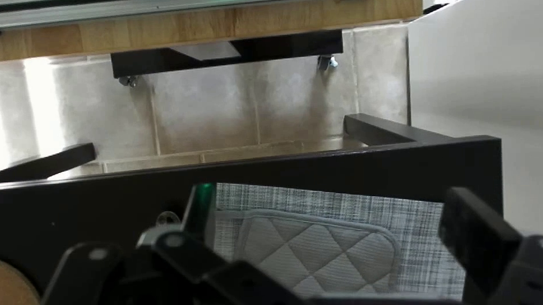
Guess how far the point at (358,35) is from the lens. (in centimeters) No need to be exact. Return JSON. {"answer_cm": 124}
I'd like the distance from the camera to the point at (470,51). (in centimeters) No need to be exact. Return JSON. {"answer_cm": 88}
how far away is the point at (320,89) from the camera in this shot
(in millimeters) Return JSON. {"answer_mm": 1262}
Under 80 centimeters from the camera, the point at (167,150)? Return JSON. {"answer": false}
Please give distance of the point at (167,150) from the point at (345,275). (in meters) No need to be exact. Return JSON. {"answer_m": 0.86}
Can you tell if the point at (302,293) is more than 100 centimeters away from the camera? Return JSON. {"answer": false}
